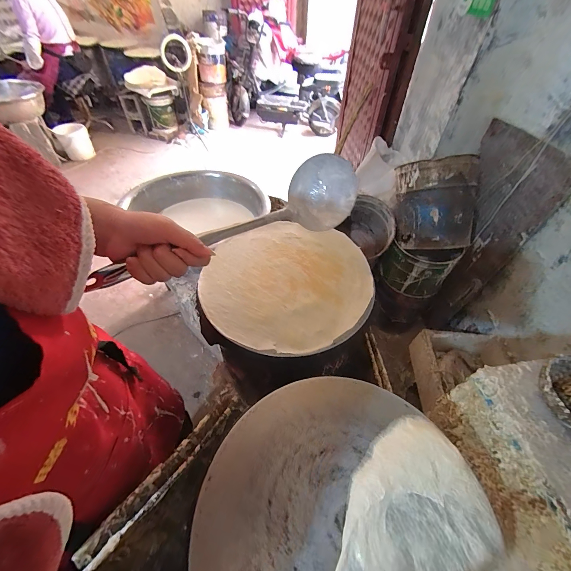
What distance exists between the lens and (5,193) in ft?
0.589

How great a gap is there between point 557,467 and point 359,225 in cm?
123.3

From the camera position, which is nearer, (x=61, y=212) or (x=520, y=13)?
(x=61, y=212)

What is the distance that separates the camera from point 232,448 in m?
0.414

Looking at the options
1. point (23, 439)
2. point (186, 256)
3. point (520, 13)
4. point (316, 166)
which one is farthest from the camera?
point (520, 13)

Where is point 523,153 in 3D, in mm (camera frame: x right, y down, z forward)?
(848, -471, 999)

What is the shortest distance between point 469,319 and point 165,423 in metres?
1.412

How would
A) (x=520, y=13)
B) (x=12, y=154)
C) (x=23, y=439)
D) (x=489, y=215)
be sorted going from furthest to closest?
(x=489, y=215), (x=520, y=13), (x=23, y=439), (x=12, y=154)

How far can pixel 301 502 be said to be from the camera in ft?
1.193

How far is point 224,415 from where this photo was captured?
534 millimetres

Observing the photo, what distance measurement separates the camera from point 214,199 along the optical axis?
1.191 m

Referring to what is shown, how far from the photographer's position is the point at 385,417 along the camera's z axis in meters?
0.445

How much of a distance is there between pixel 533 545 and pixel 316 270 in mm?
577

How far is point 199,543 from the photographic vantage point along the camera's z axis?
346 millimetres

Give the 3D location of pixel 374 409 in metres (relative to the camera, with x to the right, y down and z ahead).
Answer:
(0.144, 0.200, 0.454)

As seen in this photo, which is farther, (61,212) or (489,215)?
(489,215)

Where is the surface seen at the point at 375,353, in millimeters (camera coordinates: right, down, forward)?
(228, 171, 713)

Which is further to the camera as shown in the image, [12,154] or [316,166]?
[316,166]

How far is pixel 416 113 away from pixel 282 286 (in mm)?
1234

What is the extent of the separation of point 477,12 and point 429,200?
630 mm

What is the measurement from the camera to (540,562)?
42.5 cm

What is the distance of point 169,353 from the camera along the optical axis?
1.472 meters

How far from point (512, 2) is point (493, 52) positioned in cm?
13.3
